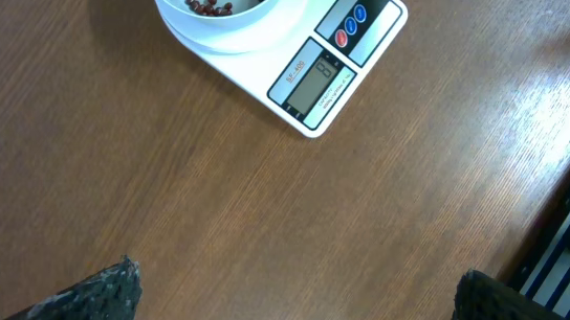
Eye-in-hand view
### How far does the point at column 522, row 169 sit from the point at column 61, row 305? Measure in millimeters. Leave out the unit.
367

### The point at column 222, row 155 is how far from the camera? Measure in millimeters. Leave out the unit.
330

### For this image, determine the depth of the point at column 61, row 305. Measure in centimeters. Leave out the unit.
7.1

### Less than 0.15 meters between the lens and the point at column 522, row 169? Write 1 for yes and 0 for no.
0

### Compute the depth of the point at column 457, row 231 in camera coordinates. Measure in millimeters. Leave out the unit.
314

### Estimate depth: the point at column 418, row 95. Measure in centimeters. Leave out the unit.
32.2

